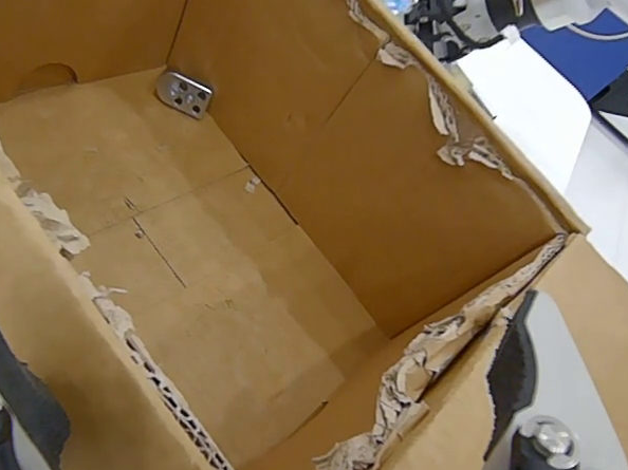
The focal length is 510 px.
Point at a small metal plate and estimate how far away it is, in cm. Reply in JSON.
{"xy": [185, 95], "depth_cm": 40.6}
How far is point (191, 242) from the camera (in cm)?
35.5
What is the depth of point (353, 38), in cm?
32.7
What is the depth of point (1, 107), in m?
0.345
